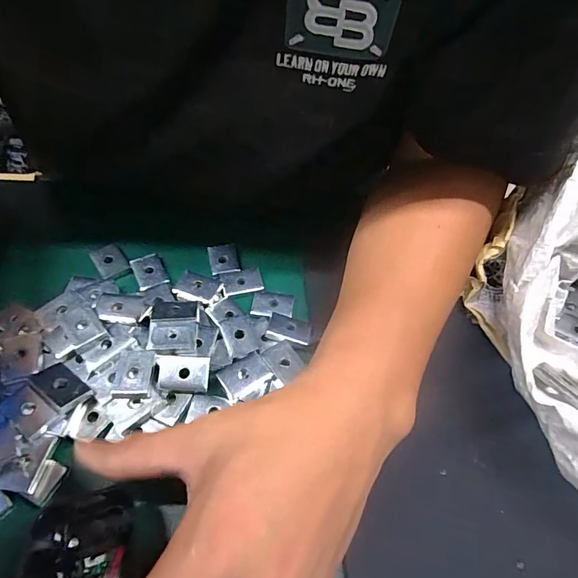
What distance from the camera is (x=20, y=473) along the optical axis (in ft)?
0.704

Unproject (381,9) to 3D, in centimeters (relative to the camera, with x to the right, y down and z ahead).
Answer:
(3.7, -11.2, 17.1)

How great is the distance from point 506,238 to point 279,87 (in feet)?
0.570

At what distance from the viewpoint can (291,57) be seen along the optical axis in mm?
193

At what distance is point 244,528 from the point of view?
0.152 meters

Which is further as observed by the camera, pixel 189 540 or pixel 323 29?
pixel 323 29

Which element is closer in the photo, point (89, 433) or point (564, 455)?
point (564, 455)

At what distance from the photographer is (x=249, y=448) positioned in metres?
0.173

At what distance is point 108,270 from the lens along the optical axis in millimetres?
299

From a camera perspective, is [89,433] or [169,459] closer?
[169,459]

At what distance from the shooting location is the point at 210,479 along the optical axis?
0.167m

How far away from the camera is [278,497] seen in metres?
0.160

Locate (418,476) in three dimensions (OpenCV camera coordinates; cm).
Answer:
(6.9, 9.9, 22.6)

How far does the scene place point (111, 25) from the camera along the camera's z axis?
0.186 m

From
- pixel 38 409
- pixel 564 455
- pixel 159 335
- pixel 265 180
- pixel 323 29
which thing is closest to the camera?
pixel 323 29

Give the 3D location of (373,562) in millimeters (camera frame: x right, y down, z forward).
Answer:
(40, 129, 201)

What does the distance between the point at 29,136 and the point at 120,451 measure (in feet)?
0.738

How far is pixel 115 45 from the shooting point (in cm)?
19.5

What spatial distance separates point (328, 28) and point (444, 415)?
0.676 feet

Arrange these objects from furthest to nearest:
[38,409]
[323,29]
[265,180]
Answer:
[265,180] > [38,409] > [323,29]

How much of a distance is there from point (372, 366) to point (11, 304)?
23.0cm

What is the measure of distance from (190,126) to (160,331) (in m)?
0.121

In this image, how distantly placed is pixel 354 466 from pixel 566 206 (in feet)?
0.612
